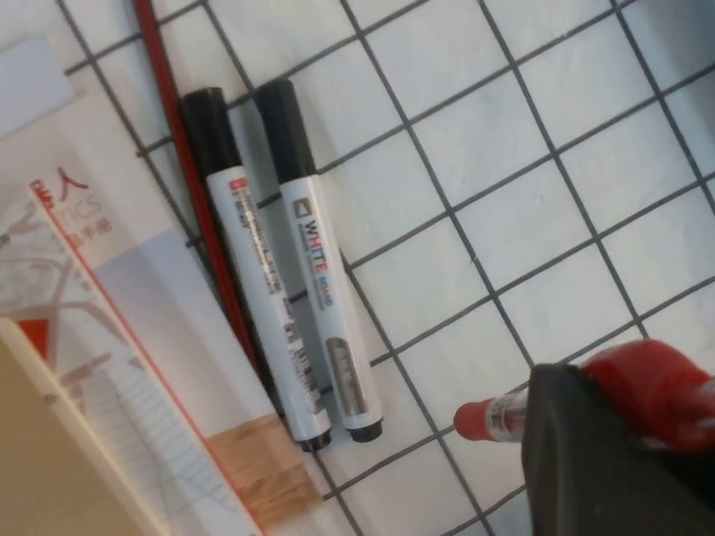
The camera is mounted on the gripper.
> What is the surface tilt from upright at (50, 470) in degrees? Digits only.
87
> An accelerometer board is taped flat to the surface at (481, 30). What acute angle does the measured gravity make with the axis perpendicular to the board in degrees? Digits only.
0
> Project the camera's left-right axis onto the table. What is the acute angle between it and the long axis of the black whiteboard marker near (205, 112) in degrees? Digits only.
72
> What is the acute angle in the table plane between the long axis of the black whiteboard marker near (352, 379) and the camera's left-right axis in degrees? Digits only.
75
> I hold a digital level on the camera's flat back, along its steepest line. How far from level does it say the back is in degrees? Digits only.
6
